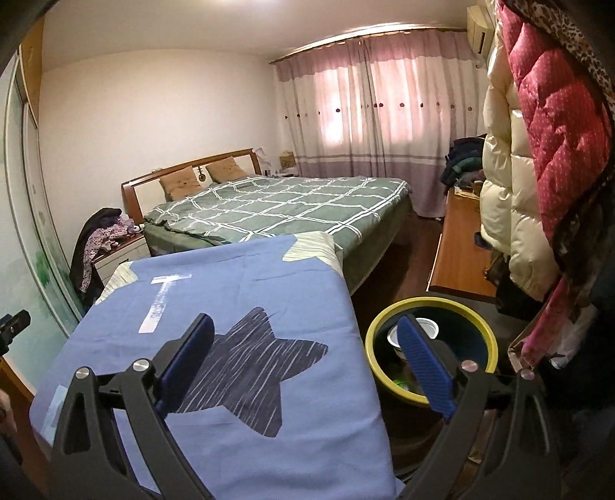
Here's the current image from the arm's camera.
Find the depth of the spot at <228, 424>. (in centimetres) 20.1 cm
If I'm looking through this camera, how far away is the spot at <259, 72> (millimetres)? 2937 mm
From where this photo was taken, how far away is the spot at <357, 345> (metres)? 0.298 m
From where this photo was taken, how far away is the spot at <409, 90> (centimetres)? 223.0 cm
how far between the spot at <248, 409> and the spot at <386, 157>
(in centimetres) 317.9 cm
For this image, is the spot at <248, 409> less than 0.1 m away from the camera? No
